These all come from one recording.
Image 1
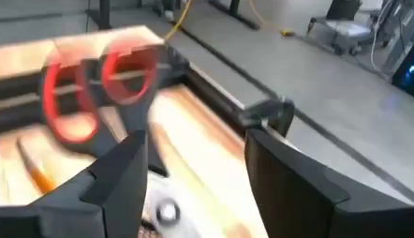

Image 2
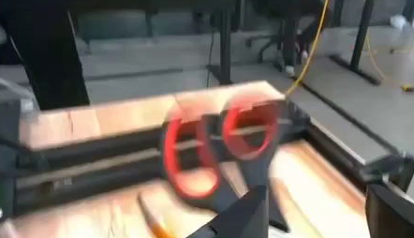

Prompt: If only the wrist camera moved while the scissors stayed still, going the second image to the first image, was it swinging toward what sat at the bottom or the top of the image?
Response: The bottom

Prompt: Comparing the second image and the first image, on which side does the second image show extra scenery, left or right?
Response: Left

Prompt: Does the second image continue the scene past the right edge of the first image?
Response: No

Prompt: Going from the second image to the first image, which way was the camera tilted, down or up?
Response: Down

